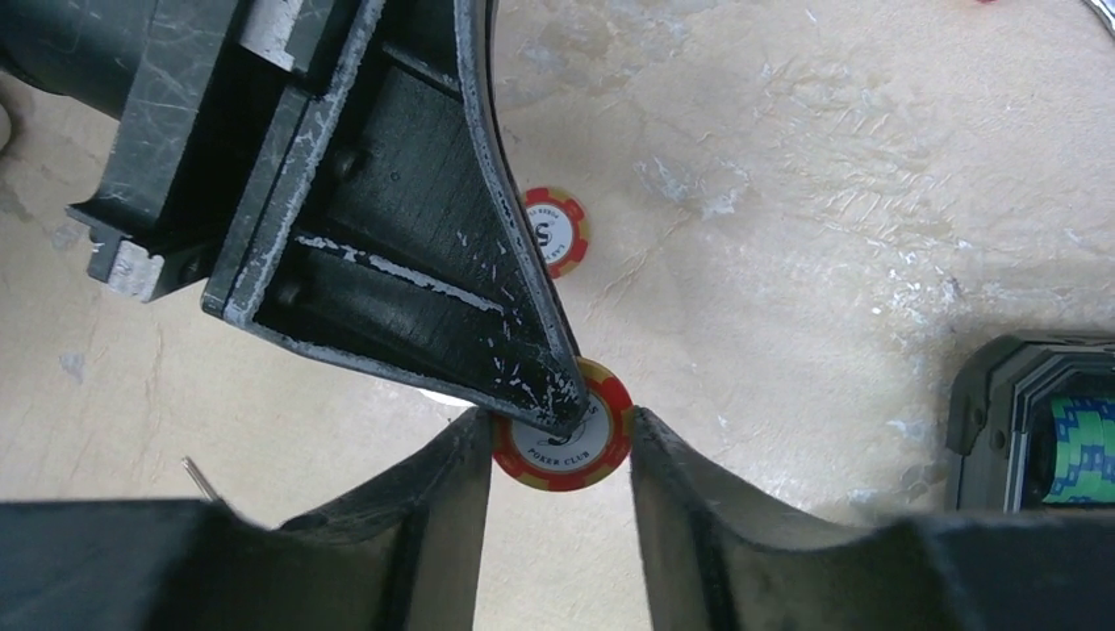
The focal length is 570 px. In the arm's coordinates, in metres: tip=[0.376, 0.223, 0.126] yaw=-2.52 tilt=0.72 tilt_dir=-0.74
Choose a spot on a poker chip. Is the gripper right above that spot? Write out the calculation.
Poker chip: pixel (551, 463)
Where the gripper would land: (607, 355)
Gap right in the picture ≈ -0.003 m
Gap up in the picture ≈ -0.010 m
Picture right, in the arm's axes = (cos(yaw), sin(yaw)) = (cos(-2.52), sin(-2.52)) = (-0.813, -0.582)
Picture up, in the arm's axes = (-sin(yaw), cos(yaw)) = (0.582, -0.813)
Move = gap right × picture right + gap up × picture up = -0.003 × (-0.813, -0.582) + (-0.010) × (0.582, -0.813) = (-0.003, 0.010) m
Goal = tip + move = (0.376, 0.223) + (-0.003, 0.010) = (0.373, 0.233) m
Length of the move = √((-0.003)² + 0.010²) = 0.010 m
Lined up (within 0.02 m)? 0.010 < 0.02, so yes
